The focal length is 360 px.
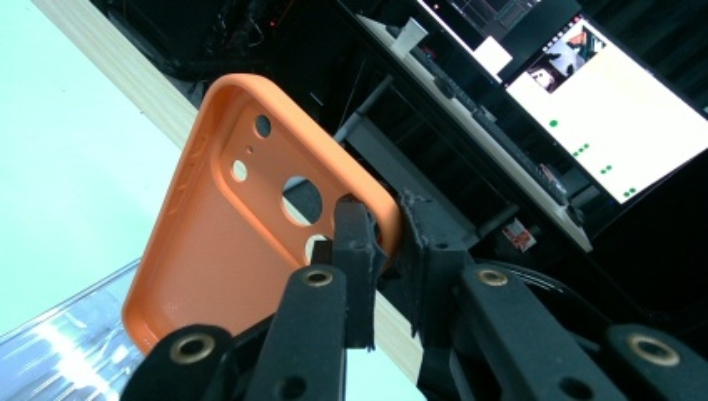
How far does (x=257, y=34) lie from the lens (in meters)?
1.846

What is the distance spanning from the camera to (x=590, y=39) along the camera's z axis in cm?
124.6

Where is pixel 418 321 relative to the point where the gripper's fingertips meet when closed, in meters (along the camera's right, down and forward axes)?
(0.006, 0.021, -0.032)

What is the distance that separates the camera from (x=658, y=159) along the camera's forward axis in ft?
3.916

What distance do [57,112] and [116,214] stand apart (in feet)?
0.352

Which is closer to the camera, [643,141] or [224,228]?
[224,228]

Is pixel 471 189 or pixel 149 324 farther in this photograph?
pixel 471 189

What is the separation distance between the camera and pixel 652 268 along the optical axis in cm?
104.1

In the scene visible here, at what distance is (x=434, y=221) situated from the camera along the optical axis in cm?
8.9

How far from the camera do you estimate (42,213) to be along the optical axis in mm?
235

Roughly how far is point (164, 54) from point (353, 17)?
3.225 feet

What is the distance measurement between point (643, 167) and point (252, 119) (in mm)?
1498

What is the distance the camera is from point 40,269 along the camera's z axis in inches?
8.43

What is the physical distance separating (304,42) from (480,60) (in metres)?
0.864

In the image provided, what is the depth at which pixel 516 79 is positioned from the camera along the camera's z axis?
1362 mm

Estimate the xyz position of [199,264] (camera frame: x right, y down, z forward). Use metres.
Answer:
(-0.068, 0.029, 0.161)

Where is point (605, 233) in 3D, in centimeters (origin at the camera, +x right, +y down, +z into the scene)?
(77.6, 10.2, 110.9)

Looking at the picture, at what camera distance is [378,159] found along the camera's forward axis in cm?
167.1

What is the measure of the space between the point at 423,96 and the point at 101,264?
864 millimetres

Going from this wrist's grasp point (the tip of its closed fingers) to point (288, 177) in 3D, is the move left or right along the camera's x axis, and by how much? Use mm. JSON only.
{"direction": "left", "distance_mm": 29}

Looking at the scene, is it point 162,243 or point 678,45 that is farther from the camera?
point 678,45

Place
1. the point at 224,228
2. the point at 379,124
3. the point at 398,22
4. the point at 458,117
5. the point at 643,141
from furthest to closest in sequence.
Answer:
the point at 379,124 → the point at 398,22 → the point at 643,141 → the point at 458,117 → the point at 224,228

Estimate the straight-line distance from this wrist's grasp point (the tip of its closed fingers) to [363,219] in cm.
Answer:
2.4

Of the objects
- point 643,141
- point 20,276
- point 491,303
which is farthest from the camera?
point 643,141

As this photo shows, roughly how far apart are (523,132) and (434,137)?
39.4cm

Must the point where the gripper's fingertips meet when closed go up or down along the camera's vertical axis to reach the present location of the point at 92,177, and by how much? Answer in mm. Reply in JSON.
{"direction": "up", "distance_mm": 23}

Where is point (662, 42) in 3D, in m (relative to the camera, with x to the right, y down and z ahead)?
(1.309, -0.666, 1.528)
